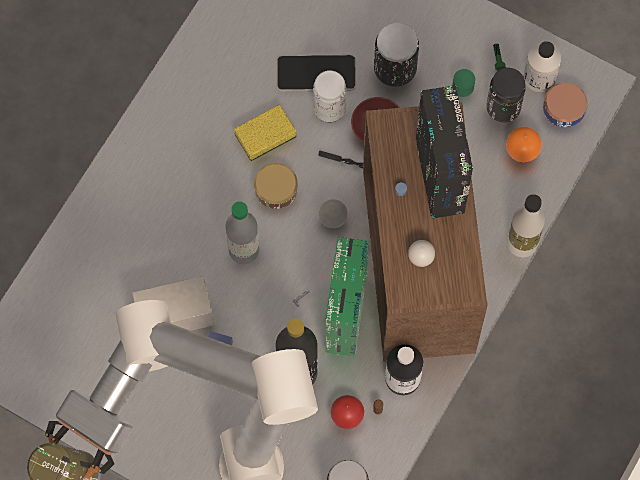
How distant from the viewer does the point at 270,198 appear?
161.59 inches

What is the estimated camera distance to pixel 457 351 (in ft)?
13.17

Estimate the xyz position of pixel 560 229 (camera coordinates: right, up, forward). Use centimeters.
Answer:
(56.7, 2.5, 498.7)

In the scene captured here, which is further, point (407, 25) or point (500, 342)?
point (500, 342)

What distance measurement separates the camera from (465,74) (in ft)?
13.73

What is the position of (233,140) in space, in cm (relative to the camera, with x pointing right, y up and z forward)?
(-17.1, 19.7, 418.2)

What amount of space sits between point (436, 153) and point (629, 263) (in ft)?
4.85

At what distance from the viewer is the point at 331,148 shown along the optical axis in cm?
417.6

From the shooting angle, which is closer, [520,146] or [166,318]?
[166,318]

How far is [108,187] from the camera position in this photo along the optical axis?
4.15m

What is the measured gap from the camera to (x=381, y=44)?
161.62 inches

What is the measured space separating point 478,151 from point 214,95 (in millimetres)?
536

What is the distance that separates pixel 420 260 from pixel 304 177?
0.50 metres

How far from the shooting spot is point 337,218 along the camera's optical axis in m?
4.08

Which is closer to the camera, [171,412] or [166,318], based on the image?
[166,318]

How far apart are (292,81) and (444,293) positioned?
0.68m

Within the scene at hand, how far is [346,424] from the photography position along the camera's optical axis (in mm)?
3948
